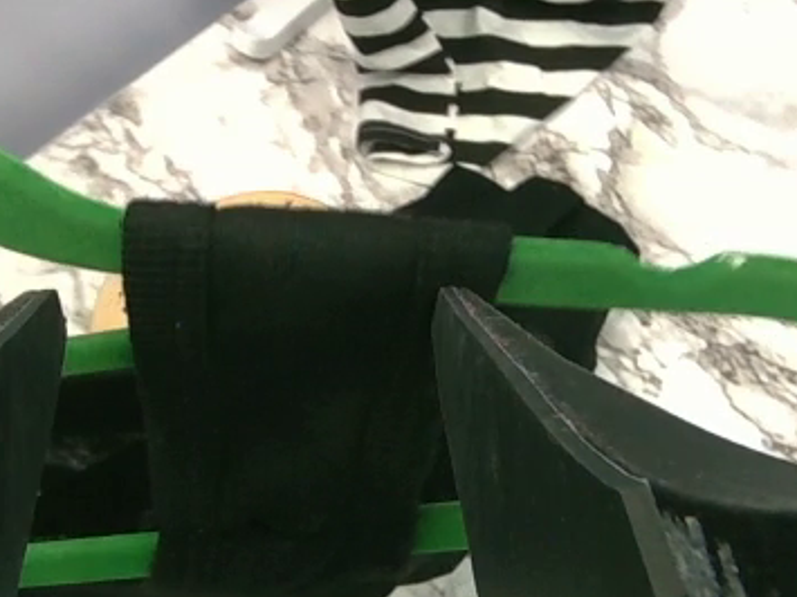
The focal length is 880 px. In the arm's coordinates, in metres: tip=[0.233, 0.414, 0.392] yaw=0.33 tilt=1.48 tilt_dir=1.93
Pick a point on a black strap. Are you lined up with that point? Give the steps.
Black strap: pixel (275, 418)
Going straight down, the gripper lands at: (243, 312)
Gap right in the image ≈ -0.001 m
Gap up in the image ≈ -0.009 m
Image right, in the arm's axes = (cos(yaw), sin(yaw)) = (cos(0.33), sin(0.33)) = (0.946, 0.324)
Image up, in the arm's axes = (-sin(yaw), cos(yaw)) = (-0.324, 0.946)
Move = gap right * image right + gap up * image up = -0.001 * (0.946, 0.324) + (-0.009) * (-0.324, 0.946) = (0.002, -0.009) m
Goal = tip + move = (0.233, 0.414) + (0.002, -0.009) = (0.235, 0.405) m
Distance to move = sqrt(0.002^2 + (-0.009)^2) = 0.009 m
Lined up (within 0.02 m)? 0.009 < 0.02, so yes
